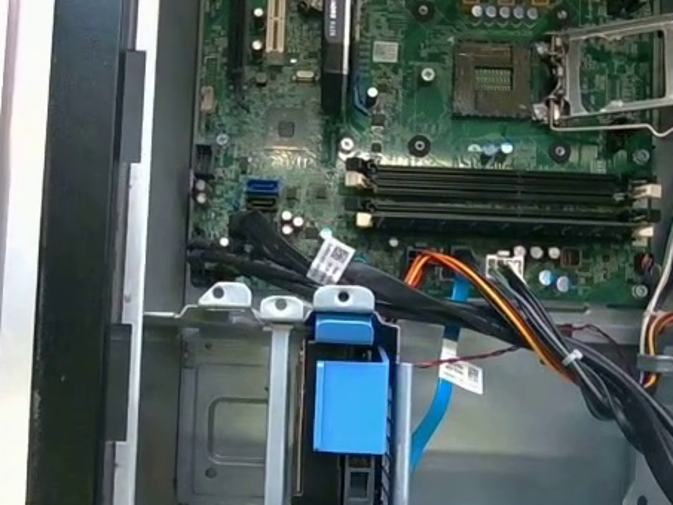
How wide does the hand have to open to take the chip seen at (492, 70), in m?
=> roughly 0.040 m
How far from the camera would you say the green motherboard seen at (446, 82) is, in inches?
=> roughly 12.4 in
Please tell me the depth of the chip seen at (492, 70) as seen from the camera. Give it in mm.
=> roughly 314 mm
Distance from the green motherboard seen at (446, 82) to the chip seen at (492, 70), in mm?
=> roughly 25 mm
